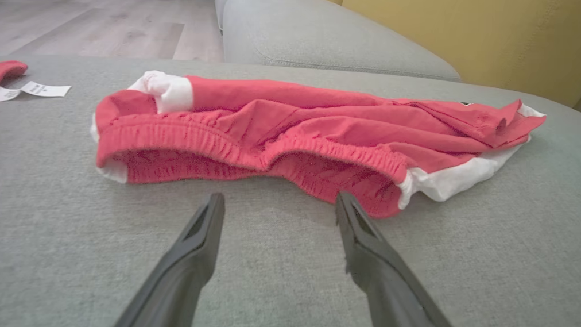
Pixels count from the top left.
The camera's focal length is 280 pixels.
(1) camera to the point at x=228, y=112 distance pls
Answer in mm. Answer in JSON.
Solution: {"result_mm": 176}
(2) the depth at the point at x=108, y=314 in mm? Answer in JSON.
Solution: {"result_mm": 115}
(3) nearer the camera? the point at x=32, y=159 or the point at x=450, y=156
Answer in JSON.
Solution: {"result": "point at x=32, y=159"}
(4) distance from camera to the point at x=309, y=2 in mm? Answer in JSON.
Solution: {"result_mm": 1193}
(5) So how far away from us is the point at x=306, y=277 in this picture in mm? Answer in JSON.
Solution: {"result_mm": 145}
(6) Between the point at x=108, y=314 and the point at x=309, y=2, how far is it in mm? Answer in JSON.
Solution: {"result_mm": 1314}
